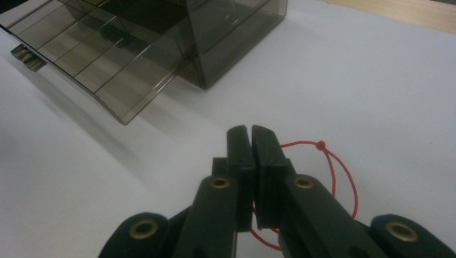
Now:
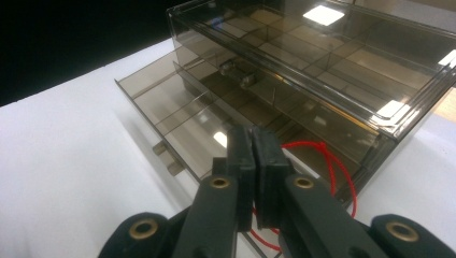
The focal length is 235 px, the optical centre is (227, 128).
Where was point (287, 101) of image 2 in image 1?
out of view
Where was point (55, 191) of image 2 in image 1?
out of view
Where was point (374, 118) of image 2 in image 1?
out of view
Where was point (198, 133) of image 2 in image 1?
[87, 54]
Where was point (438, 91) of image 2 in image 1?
out of view
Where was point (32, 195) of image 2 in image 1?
out of view
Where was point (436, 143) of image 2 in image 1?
[304, 19]
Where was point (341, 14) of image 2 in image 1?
out of view
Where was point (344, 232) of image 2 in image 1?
on the gripper
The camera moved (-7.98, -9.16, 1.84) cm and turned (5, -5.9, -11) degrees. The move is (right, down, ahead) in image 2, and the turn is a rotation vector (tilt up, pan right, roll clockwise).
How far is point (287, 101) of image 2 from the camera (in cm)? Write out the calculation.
Same point in image 1: out of view, so can't triangulate
Depth ≈ 16.5 cm
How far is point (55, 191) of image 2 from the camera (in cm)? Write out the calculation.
Same point in image 1: out of view, so can't triangulate
Depth ≈ 22.8 cm
